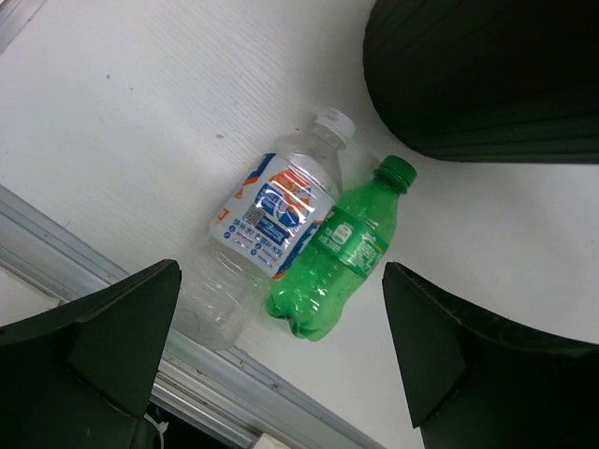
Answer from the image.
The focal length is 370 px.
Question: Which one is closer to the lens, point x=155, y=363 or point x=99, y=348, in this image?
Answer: Point x=99, y=348, it seems.

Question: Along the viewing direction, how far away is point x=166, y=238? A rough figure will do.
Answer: Looks like 301 mm.

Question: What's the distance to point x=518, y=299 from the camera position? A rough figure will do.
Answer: About 376 mm.

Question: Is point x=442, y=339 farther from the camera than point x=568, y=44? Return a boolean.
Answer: False

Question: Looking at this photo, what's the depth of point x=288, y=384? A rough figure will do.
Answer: The depth is 338 mm.

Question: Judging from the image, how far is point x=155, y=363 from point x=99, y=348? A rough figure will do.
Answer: The distance is about 40 mm.

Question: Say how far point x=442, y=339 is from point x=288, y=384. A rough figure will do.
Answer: Roughly 279 mm in a straight line.

